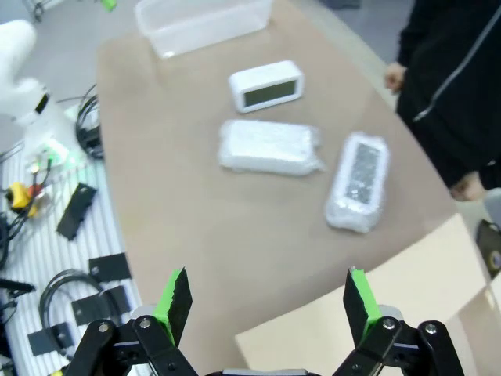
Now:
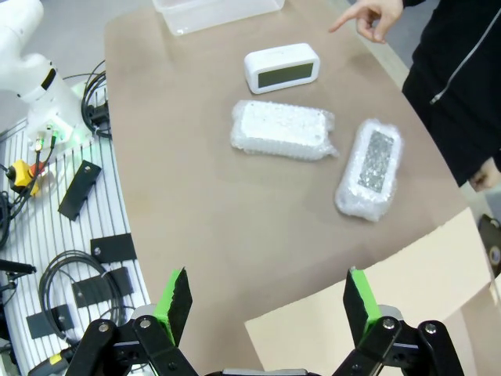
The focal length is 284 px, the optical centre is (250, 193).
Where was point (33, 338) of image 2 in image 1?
[34, 355]
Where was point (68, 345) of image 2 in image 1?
[69, 362]
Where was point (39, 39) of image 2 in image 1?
[34, 61]
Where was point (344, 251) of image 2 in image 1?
[334, 263]
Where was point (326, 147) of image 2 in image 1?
[312, 162]
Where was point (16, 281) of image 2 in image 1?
[16, 300]
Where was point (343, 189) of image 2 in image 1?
[330, 202]
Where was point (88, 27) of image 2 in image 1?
[82, 48]
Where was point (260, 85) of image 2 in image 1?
[246, 104]
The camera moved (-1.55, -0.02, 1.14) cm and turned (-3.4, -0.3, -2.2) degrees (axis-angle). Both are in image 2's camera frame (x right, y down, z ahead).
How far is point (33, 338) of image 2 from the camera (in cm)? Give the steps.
Match in image 1: (34, 355)
Lens distortion: too large to triangulate
Depth ~ 48.8 cm
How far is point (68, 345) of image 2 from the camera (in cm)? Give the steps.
Match in image 1: (69, 362)
Lens distortion: too large to triangulate
Depth ~ 48.9 cm
